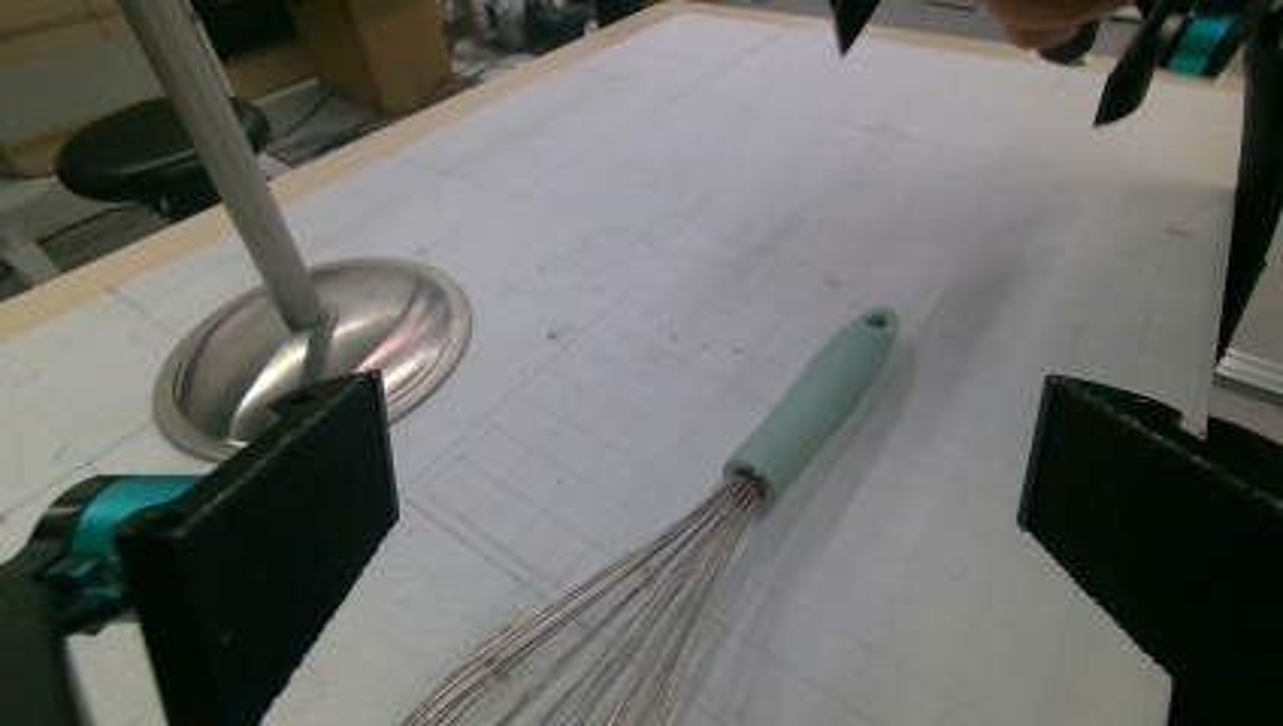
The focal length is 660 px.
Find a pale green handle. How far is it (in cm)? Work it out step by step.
Location: (830, 385)
Opposite edges: (797, 382), (841, 418)
Size in pixels = √((841 − 797)² + (418 − 382)²) = 57 px
Physical size ≈ 2.2 cm
Depth = focal length × physical size / size in pixels = 660 × 2.2 / 57 = 25.5 cm
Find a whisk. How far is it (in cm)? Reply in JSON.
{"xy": [585, 667], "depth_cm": 20.3}
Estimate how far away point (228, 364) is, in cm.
30.2
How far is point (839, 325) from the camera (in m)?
0.318
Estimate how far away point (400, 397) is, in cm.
29.1
